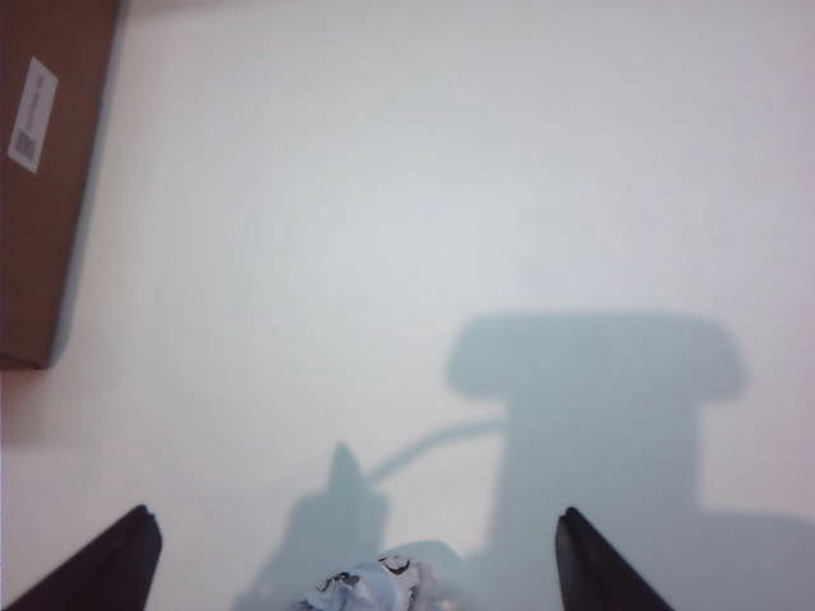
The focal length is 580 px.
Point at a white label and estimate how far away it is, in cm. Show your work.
Pixel: (32, 115)
Edge pixels: (16, 111), (49, 118)
Span in pixels = √((49 - 16)² + (118 - 111)²) = 34 px
Real span ≈ 1.2 cm
Distance from the camera = focal length × real span / span in pixels = 580 × 1.2 / 34 = 20.5 cm
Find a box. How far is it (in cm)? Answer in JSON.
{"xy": [45, 191], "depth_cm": 21.7}
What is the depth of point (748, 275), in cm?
18.4
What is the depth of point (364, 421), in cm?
19.1
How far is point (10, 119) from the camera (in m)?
0.204
